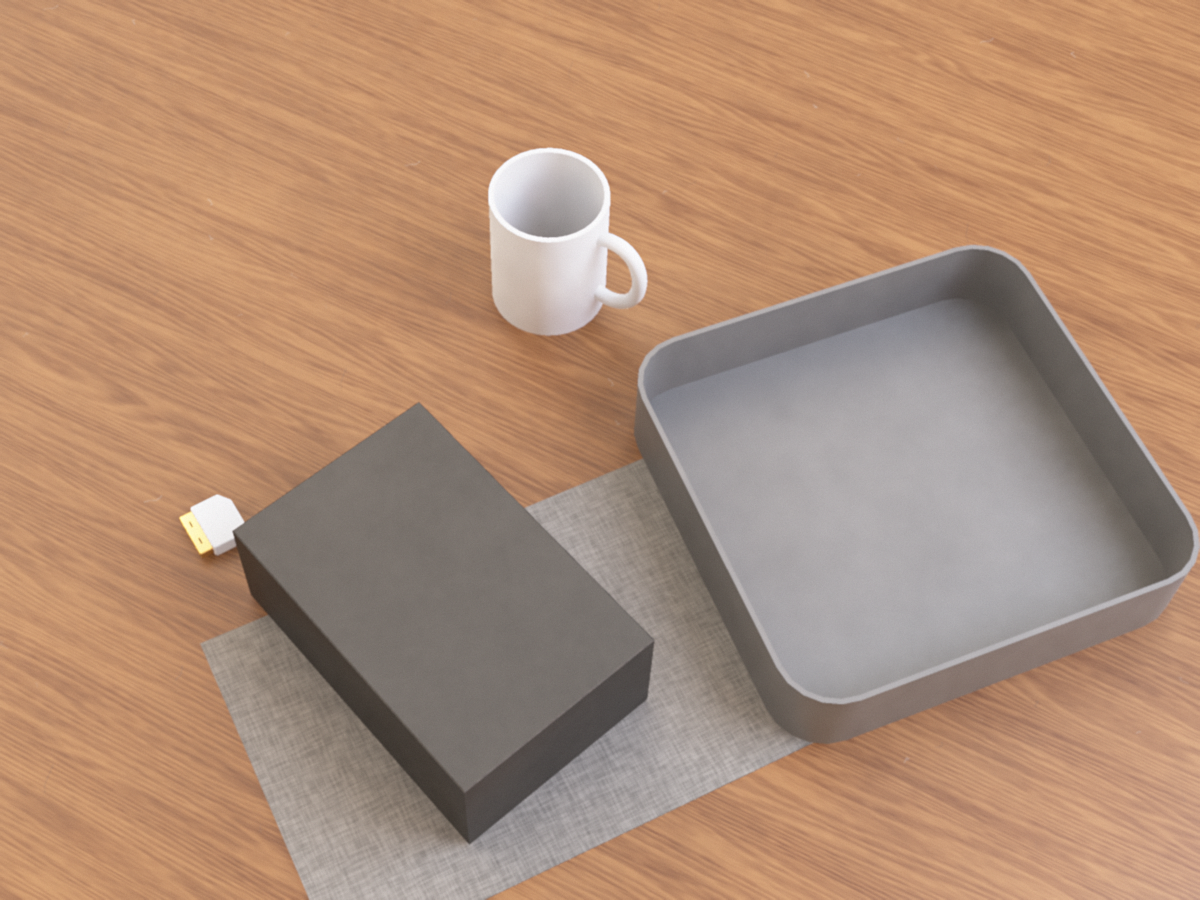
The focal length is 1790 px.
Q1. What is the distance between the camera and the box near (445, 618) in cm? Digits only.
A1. 104.0

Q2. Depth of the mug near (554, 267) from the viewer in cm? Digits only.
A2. 119.0

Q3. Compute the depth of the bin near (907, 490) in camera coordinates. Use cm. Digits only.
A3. 119.1

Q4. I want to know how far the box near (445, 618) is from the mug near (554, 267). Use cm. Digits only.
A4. 27.3

